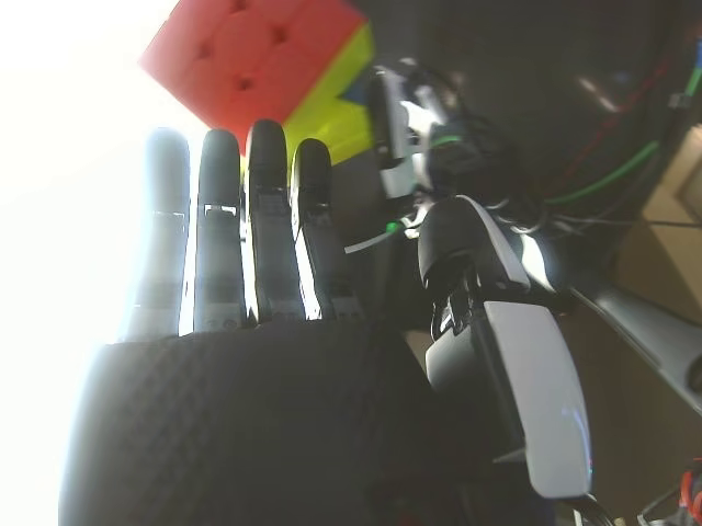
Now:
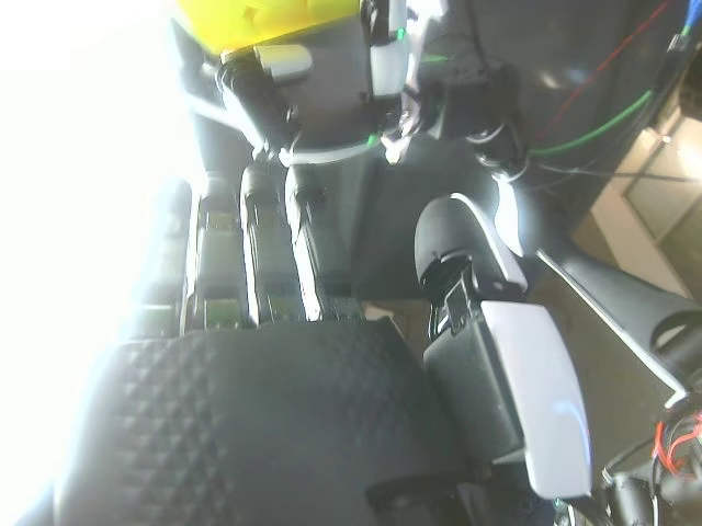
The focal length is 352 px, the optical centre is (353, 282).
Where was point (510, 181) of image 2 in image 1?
[529, 232]
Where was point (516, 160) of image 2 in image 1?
[530, 217]
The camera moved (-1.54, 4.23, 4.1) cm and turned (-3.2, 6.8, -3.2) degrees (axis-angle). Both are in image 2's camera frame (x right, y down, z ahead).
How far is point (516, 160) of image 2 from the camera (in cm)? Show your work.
In image 1: (530, 217)
Lens distortion: small
Without the rotation = (530, 217) rotated by (3.2, -6.8, 3.2) degrees = (486, 209)
Shift in y = 209 - 160 = 49 px
Pixels from centre = 209 - 282 = -73 px
Depth = (focal length * move down - pixels from centre * move ahead) / shift = (352 * 4.23 - (-73) * 4.1) / 49 = (1488.96 - (-299.3)) / 49 = 1788.26 / 49 = 36.5 cm
